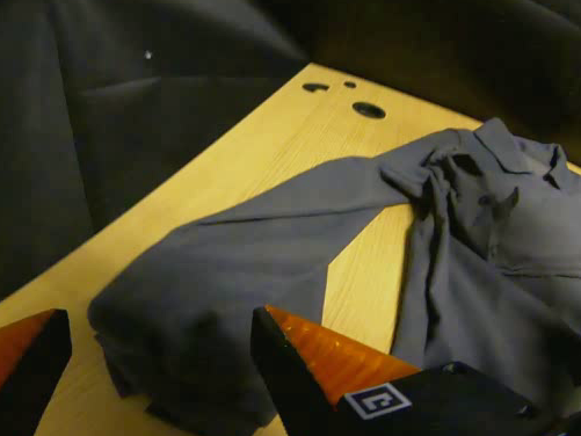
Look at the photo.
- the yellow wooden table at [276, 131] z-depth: 18 inches
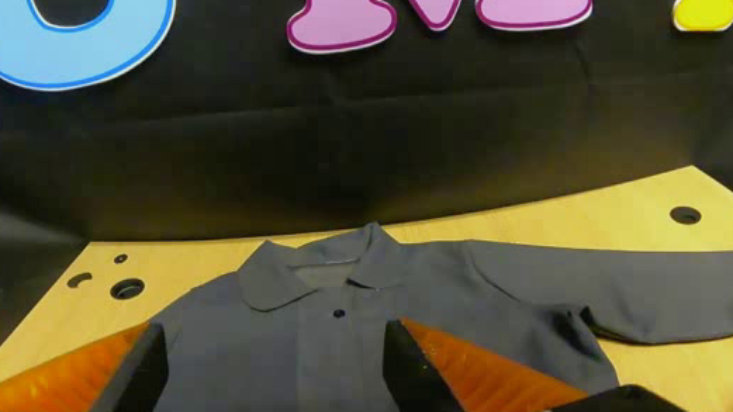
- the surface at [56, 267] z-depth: 27 inches
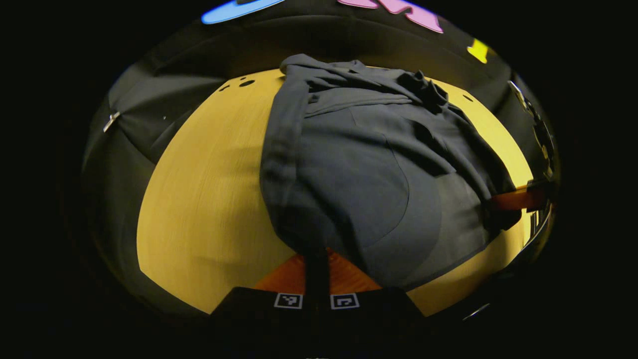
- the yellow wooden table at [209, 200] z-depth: 7 inches
